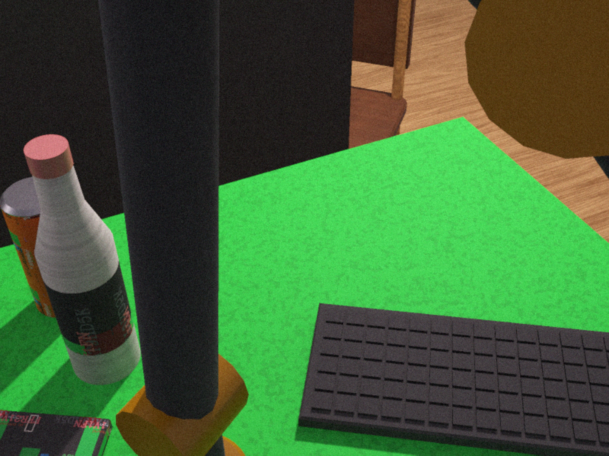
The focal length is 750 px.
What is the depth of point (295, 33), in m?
1.162
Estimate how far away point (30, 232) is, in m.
0.631
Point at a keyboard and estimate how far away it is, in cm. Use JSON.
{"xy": [458, 381], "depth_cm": 62.8}
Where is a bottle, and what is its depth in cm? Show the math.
Pixel: (81, 269)
Endpoints: (40, 271), (115, 246)
Span in the image = √((115 − 40)² + (271 − 246)²) = 79 px
Actual span ≈ 5.8 cm
Depth = focal length × actual span ÷ span in the image = 750 × 5.8 ÷ 79 = 55.1 cm
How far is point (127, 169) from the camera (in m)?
0.324
